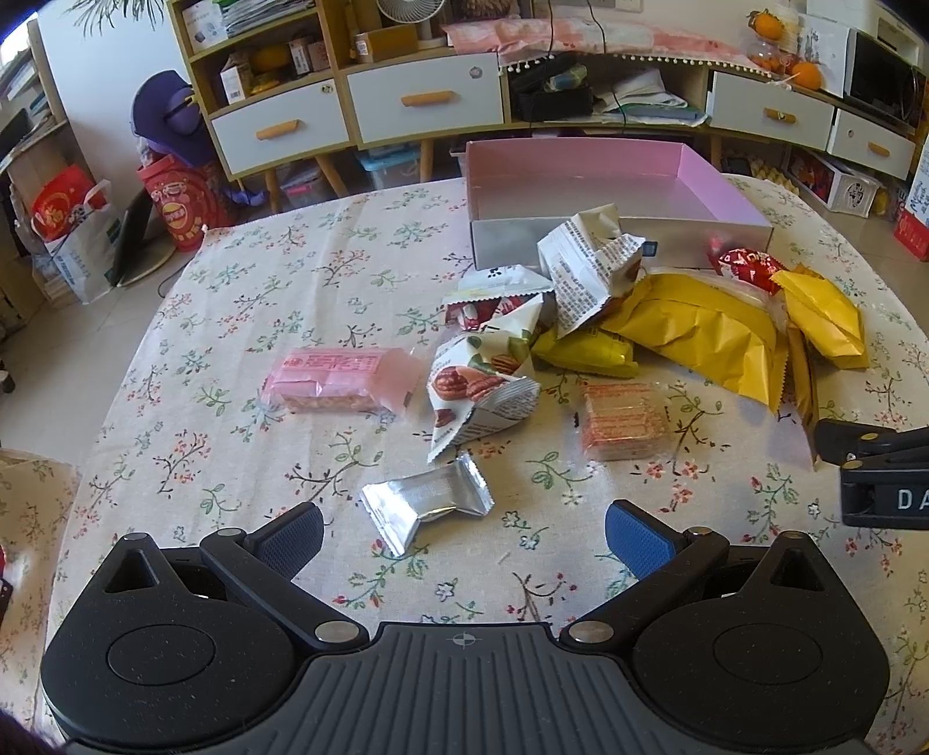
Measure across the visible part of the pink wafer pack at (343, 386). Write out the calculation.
Real size ≈ 3.9 cm
Edges: (343, 411), (345, 348)
Size in pixels = √((345 - 343)² + (411 - 348)²) = 63 px
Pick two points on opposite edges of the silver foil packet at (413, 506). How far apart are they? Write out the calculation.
Real size ≈ 5.9 cm
Edges: (375, 526), (480, 472)
Size in pixels = √((480 - 375)² + (526 - 472)²) = 118 px
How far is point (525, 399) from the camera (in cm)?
20.4
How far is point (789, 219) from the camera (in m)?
0.360
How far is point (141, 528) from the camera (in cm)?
22.2
